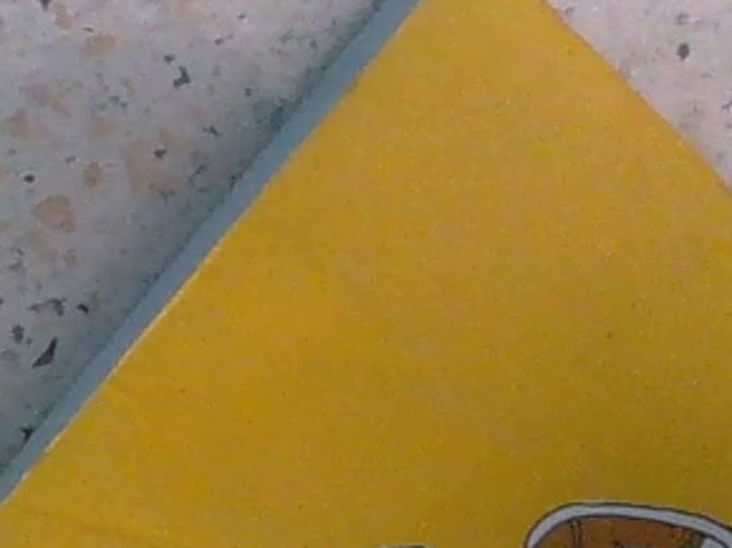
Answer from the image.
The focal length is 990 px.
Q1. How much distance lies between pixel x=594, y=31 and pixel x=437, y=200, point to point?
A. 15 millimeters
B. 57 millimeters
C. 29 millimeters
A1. C. 29 millimeters

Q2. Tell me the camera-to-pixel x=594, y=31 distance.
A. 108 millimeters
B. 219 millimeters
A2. A. 108 millimeters

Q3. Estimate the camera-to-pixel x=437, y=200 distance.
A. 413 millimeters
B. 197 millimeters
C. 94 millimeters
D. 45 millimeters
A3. C. 94 millimeters

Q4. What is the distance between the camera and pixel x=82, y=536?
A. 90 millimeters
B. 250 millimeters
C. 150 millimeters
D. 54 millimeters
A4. A. 90 millimeters

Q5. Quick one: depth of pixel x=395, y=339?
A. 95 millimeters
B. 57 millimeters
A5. A. 95 millimeters

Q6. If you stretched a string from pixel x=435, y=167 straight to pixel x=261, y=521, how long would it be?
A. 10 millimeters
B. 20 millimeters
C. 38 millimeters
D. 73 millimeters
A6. C. 38 millimeters

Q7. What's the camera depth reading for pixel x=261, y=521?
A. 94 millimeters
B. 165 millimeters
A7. A. 94 millimeters

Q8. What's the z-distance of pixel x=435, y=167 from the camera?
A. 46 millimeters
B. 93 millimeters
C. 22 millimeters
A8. B. 93 millimeters

